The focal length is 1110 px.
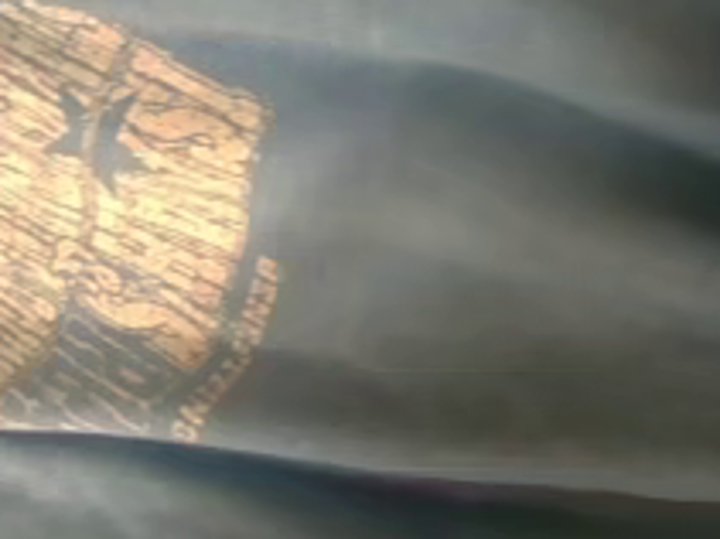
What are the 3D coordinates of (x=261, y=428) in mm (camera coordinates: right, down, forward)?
(-16, 25, 180)

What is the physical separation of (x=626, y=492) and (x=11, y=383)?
0.336ft

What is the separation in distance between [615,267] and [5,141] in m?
0.095

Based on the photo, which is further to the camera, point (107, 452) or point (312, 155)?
point (107, 452)

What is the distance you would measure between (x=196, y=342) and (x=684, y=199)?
0.248 ft

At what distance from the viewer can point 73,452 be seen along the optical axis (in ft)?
0.637

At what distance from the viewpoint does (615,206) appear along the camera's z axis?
150mm

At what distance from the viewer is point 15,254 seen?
18.2 centimetres

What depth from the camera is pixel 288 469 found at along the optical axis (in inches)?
7.12

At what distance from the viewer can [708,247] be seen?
14.9 centimetres

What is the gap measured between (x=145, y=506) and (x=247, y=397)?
3.2 cm

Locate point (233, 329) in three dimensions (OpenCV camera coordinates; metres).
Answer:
(-0.020, 0.009, 0.174)

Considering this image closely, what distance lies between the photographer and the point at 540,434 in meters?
0.165

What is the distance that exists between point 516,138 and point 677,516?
57 mm

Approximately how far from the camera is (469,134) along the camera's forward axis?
0.152 m

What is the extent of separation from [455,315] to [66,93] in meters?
0.068

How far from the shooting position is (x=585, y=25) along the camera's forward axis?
0.143 m

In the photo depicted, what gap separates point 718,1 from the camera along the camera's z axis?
0.138 meters

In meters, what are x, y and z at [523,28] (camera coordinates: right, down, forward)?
(0.020, -0.031, 0.145)

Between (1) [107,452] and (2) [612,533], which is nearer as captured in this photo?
(2) [612,533]
